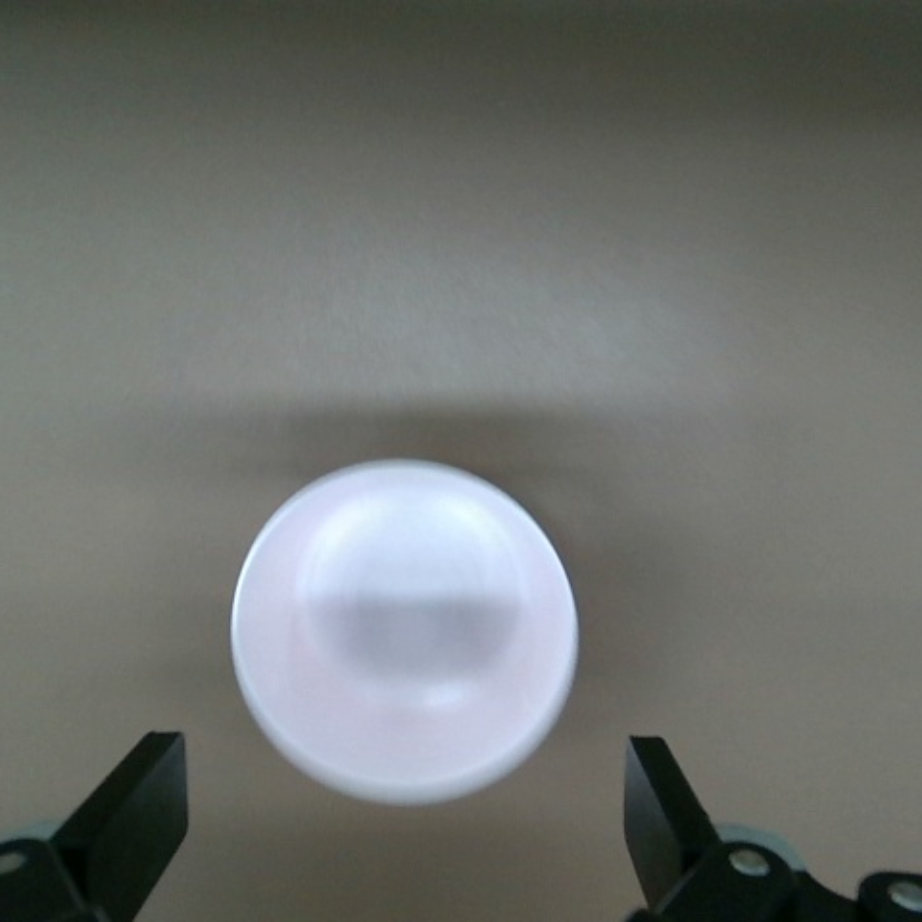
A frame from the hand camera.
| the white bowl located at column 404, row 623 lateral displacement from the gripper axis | 0.4 in to the left |
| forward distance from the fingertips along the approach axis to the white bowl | 5.4 in |
